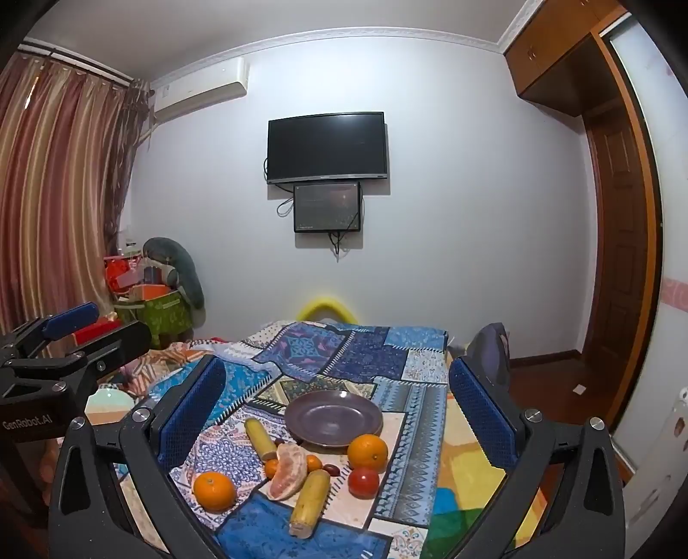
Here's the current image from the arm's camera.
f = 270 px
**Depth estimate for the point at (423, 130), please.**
The camera is 1.38 meters from the point at (423, 130).

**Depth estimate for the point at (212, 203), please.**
The camera is 1.61 meters from the point at (212, 203).

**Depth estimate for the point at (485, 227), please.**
The camera is 1.44 meters from the point at (485, 227).

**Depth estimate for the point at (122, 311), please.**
The camera is 1.33 meters from the point at (122, 311).

